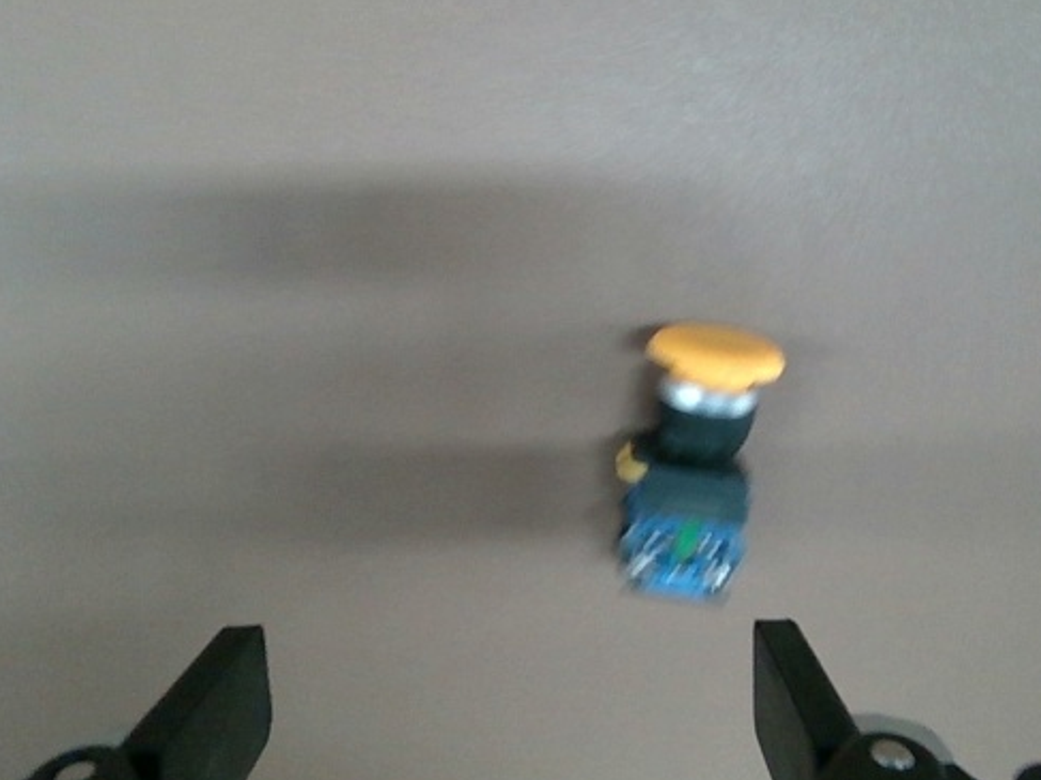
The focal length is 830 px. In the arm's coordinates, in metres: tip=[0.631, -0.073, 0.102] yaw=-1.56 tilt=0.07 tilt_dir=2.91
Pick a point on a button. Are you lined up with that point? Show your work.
Button: at (702, 464)
Where the gripper would land: (532, 471)
Gap right in the image ≈ 0.051 m
Gap up in the image ≈ 0.007 m
Image right, in the arm's axes = (cos(yaw), sin(yaw)) = (cos(-1.56), sin(-1.56)) = (0.011, -1.000)
Image up, in the arm's axes = (-sin(yaw), cos(yaw)) = (1.000, 0.011)
Move = gap right × image right + gap up × image up = 0.051 × (0.011, -1.000) + 0.007 × (1.000, 0.011) = (0.008, -0.051) m
Goal = tip + move = (0.631, -0.073) + (0.008, -0.051) = (0.639, -0.124) m
Distance to move = √(0.008² + (-0.051)²) = 0.052 m
Lined up (within 0.02 m)? 0.052 ≥ 0.02, so no
